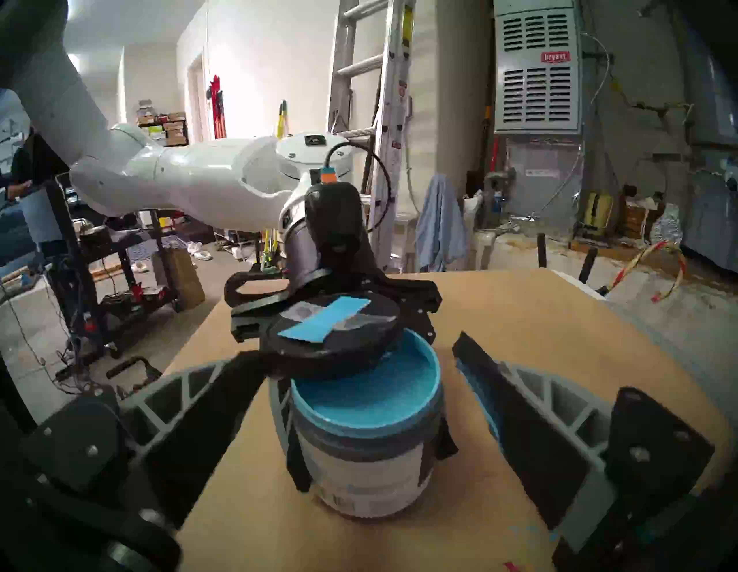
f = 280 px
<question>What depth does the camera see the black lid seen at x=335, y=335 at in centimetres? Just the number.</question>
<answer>11.3</answer>
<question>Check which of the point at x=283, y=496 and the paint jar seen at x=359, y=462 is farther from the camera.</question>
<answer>point at x=283, y=496</answer>
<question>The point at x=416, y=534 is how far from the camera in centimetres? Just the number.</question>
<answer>11.8</answer>
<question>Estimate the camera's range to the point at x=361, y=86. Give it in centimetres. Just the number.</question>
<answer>142.4</answer>
